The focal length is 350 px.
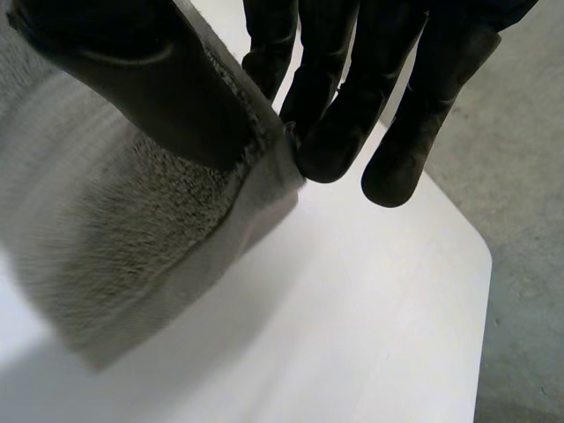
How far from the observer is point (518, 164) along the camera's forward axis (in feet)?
1.822

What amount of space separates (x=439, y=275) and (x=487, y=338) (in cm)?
38.4

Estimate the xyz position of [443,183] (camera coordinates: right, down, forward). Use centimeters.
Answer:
(30.0, -4.5, 62.9)

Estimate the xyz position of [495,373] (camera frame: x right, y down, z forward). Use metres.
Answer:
(0.462, 0.351, 0.732)

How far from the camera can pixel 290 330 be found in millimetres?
273

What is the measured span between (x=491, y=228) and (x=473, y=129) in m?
0.182

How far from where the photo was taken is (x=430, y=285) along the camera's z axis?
1.410ft

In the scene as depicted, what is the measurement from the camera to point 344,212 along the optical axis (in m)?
0.397

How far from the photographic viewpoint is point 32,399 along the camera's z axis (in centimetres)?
17.0

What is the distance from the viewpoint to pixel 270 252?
0.303 metres

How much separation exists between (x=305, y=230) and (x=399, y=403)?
0.175m

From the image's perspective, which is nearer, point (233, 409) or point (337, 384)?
point (233, 409)

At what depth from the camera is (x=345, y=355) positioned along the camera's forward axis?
0.962 feet

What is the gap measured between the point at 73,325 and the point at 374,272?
283mm

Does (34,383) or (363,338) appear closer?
(34,383)

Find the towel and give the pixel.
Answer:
(115, 229)

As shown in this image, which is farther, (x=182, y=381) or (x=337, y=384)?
(x=337, y=384)

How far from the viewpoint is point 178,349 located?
219mm
